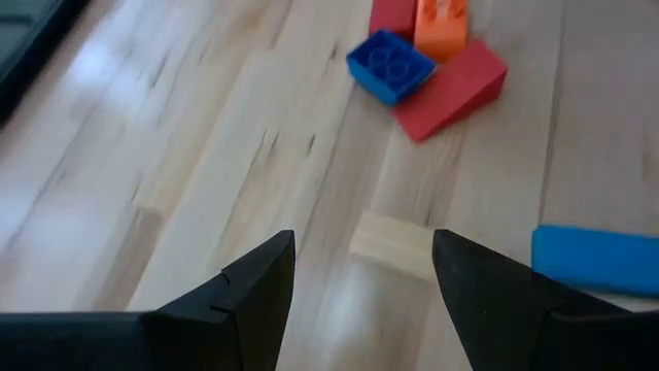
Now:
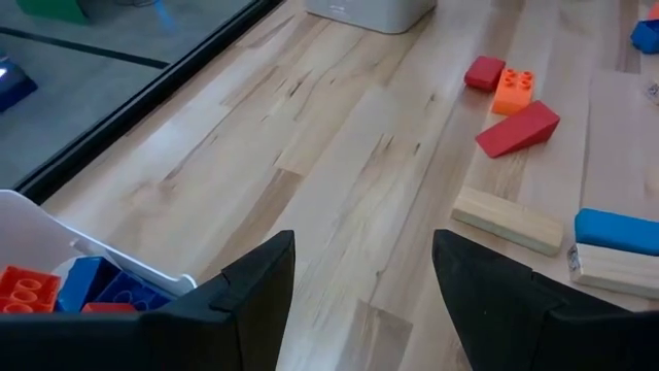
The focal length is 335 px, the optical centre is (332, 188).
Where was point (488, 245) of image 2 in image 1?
[406, 296]
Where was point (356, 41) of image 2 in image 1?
out of view
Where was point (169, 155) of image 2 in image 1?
[10, 209]
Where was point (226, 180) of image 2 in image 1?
[76, 238]
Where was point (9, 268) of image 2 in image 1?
out of view
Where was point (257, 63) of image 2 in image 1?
[112, 42]
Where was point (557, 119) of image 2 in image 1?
[504, 69]
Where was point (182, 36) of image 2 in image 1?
out of view
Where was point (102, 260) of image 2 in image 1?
out of view
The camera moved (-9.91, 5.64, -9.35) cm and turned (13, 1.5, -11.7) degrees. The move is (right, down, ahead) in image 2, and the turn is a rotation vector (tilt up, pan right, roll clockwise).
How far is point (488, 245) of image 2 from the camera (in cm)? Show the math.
In image 1: (406, 296)
Lens distortion: small
Without the rotation = (406, 296) rotated by (-13, -1.5, 11.7) degrees = (370, 401)
Disparity in y = 401 − 245 = 156 px
Pixels from centre = 401 − 188 = 213 px
Depth = (focal length × move down − pixels from centre × move ahead) ÷ disparity = (335 × 5.64 − 213 × (-9.35)) ÷ 156 = (1889.4 − (-1991.55)) ÷ 156 = 3880.95 ÷ 156 = 24.9 cm
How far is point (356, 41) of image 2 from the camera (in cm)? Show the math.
In image 1: out of view, so can't triangulate
Depth ≈ 44.4 cm
